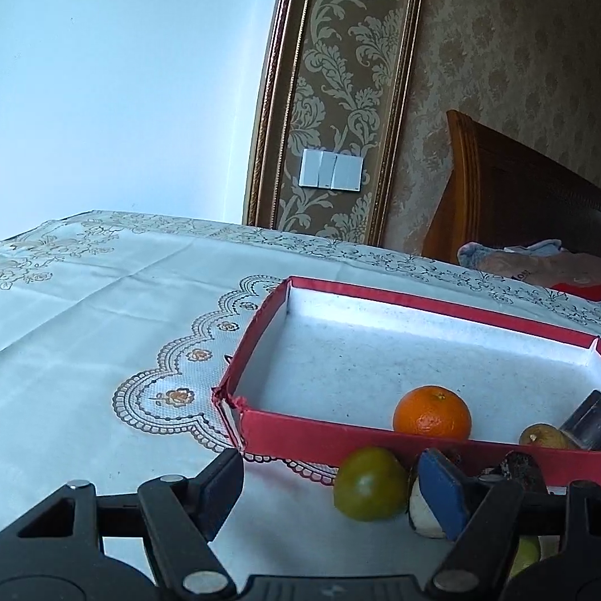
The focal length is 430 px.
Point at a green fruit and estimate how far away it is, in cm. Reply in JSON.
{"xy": [372, 483], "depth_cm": 17.7}
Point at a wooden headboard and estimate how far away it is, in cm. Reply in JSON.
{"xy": [506, 194], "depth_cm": 131.1}
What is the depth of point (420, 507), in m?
0.170
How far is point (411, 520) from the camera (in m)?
0.175
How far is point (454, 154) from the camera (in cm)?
117.0
